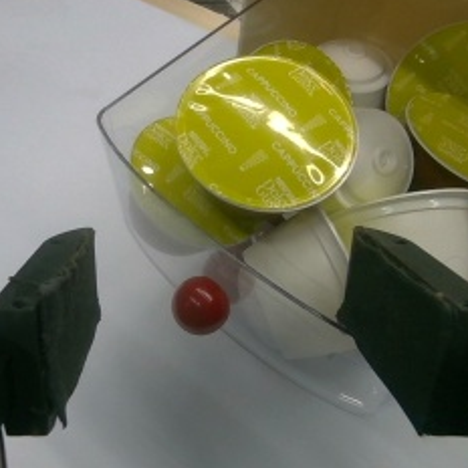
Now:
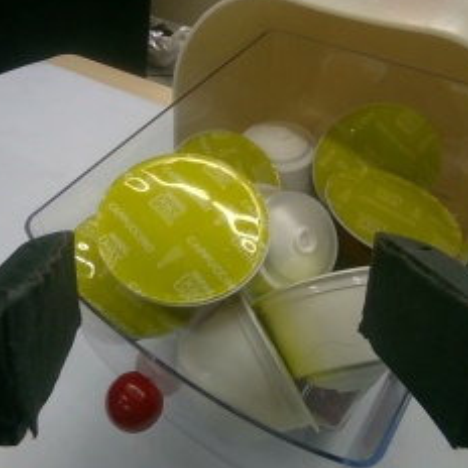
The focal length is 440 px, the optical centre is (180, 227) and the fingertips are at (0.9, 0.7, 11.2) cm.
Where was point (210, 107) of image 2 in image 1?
[277, 21]
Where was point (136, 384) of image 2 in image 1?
[204, 288]
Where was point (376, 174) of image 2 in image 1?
[458, 101]
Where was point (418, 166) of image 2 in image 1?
out of view
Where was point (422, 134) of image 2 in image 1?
out of view
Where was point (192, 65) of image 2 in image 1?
out of view
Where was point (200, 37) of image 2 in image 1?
out of view
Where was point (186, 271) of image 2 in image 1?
[270, 176]
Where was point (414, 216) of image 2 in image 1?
out of view
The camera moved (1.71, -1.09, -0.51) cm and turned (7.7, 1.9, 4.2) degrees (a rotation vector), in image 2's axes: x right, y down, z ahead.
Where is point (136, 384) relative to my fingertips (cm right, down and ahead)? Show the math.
Same point in image 1: (204, 288)
Lens distortion: small
Without the rotation = (204, 288) rotated by (-7.7, -1.9, -4.2) degrees = (197, 348)
Disparity in x = 197 - 136 = 61 px
Pixels from centre = 197 - 180 = 17 px
Depth = (focal length · move right - pixels from centre · move ahead) / disparity = (440 · 1.71 - 17 · (-0.51)) / 61 = (752.4 - (-8.67)) / 61 = 761.07 / 61 = 12.5 cm
Right of the camera = (x - centre x) · depth / focal length = (136 - 180) · 12.5 / 440 = -1.2 cm
Down from the camera = (y - centre y) · depth / focal length = (384 - 227) · 12.5 / 440 = 4.5 cm
From the fingertips = (right, down, depth) - fingertips = (-1.2, 4.5, 12.5) - (0.9, 0.7, 11.2) = (-2.1, 3.8, 1.3) cm
Between the fingers? no
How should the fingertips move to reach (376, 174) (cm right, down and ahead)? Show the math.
Same point in image 1: (458, 101)
Lens distortion: small
Without the rotation = (458, 101) rotated by (-7.7, -1.9, -4.2) degrees = (423, 146)
Disparity in x = 423 - 376 = 47 px
Pixels from centre = 423 - 180 = 243 px
Depth = (focal length · move right - pixels from centre · move ahead) / disparity = (440 · 1.71 - 243 · (-0.51)) / 47 = (752.4 - (-123.93)) / 47 = 876.33 / 47 = 18.6 cm
Right of the camera = (x - centre x) · depth / focal length = (376 - 180) · 18.6 / 440 = 8.3 cm
Down from the camera = (y - centre y) · depth / focal length = (174 - 227) · 18.6 / 440 = -2.2 cm
From the fingertips = (right, down, depth) - fingertips = (8.3, -2.2, 18.6) - (0.9, 0.7, 11.2) = (7.4, -2.9, 7.4) cm
Between the fingers? no
